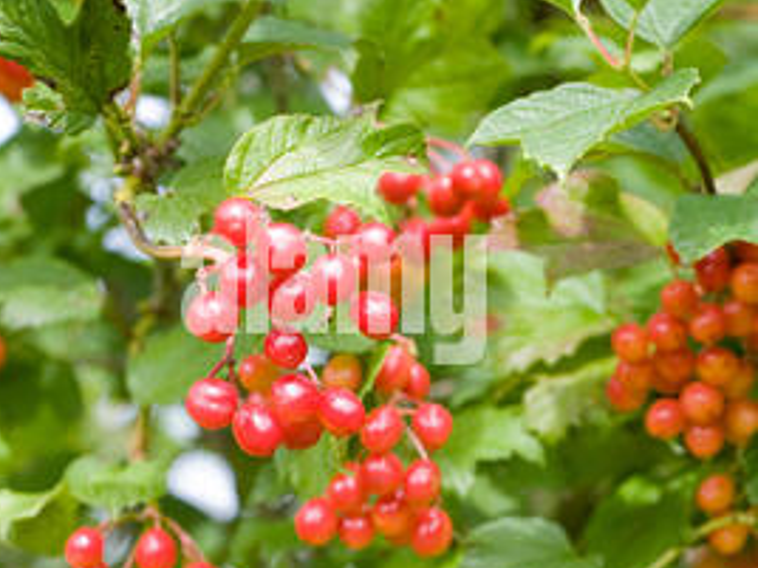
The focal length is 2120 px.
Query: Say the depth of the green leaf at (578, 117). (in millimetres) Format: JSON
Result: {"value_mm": 401}
